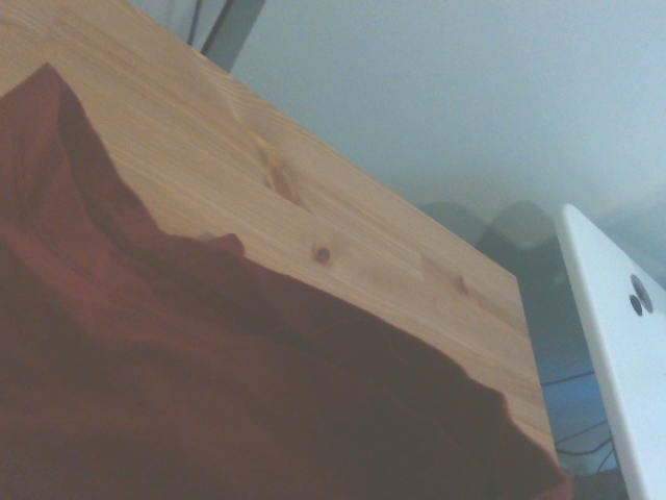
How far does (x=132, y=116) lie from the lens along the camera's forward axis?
38.1cm

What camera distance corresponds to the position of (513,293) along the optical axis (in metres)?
0.695

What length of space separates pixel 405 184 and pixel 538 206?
0.624ft

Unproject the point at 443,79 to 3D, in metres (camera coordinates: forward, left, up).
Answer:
(0.683, -0.123, 0.192)

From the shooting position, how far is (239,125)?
0.457 meters

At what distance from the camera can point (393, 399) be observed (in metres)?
0.395

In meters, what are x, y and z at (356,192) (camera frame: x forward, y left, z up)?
(0.539, -0.023, 0.056)

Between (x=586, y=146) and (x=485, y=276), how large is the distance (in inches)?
9.38

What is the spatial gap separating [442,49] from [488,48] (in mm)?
47

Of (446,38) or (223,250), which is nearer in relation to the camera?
(223,250)

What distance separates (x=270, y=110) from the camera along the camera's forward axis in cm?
49.4

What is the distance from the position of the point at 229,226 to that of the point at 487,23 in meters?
0.380

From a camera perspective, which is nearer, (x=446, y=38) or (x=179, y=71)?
(x=179, y=71)

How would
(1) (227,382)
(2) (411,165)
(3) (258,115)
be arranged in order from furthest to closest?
(2) (411,165) → (3) (258,115) → (1) (227,382)

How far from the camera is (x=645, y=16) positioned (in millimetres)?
625

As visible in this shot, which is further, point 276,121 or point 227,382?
point 276,121

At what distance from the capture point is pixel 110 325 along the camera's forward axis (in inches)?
11.86

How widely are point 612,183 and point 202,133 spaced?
0.603 m

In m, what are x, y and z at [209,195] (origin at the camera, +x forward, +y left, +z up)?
(0.402, 0.077, 0.040)

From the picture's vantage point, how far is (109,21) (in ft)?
1.319

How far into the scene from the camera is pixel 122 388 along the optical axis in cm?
29.2

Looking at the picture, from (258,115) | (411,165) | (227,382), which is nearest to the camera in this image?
(227,382)

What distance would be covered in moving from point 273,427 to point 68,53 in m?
0.242
